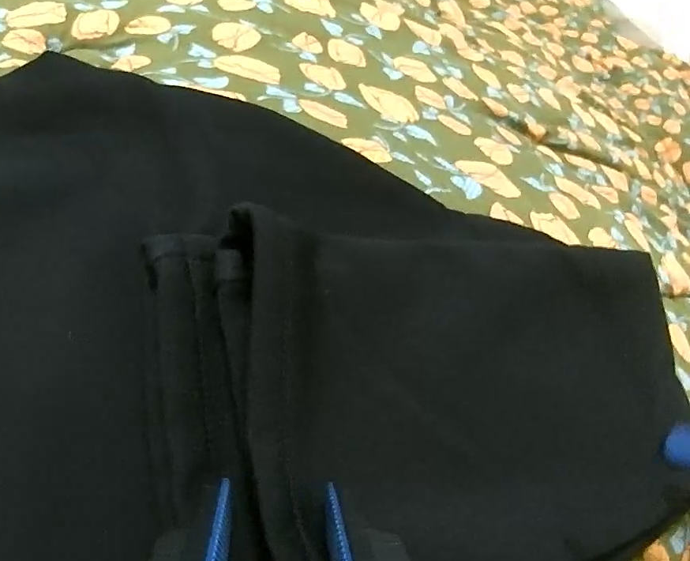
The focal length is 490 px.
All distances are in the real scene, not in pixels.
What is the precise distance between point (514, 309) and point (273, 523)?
5.85 inches

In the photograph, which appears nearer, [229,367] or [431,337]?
[229,367]

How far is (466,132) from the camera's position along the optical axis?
37.3 centimetres

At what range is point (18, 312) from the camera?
4.81 inches

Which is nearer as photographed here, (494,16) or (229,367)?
(229,367)

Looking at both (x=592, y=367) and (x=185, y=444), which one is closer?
(x=185, y=444)

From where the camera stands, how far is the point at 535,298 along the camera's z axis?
0.750 feet

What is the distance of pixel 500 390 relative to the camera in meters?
0.18

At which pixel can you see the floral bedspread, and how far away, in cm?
(359, 27), 40.9 cm

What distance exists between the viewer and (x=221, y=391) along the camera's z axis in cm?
13.5

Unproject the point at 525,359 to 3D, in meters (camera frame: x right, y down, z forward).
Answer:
(0.080, 0.032, 0.202)

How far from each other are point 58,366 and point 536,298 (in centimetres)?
20.8

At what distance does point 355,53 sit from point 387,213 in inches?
8.96

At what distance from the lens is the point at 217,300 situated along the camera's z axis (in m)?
0.15

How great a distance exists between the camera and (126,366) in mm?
129

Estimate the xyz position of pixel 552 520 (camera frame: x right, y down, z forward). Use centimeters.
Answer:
(8.3, 8.7, 15.9)

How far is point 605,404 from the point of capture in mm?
214

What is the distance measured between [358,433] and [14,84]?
20.1cm
